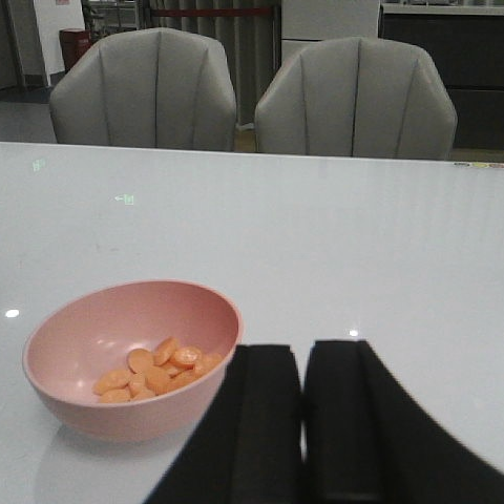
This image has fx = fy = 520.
Where along the depth axis is the bowl at (86,338), counting from the camera?
=> 36.9 centimeters
Estimate the bowl at (86,338)'s real width, not how big it looks in the image.
=> 12.5 centimeters
